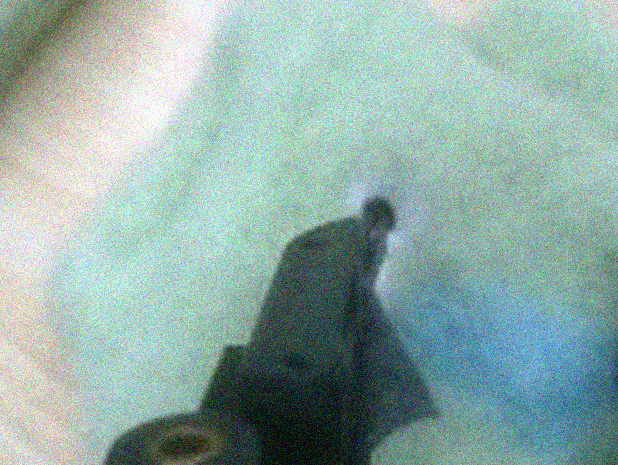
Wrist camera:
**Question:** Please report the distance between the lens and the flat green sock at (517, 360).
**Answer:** 9.6 centimeters

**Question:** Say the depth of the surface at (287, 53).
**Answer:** 11.7 centimeters

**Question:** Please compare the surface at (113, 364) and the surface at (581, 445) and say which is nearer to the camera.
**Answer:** the surface at (581, 445)

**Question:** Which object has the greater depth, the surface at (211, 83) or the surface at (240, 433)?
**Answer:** the surface at (211, 83)

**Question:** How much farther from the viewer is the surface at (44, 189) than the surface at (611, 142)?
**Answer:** 3.8 centimeters

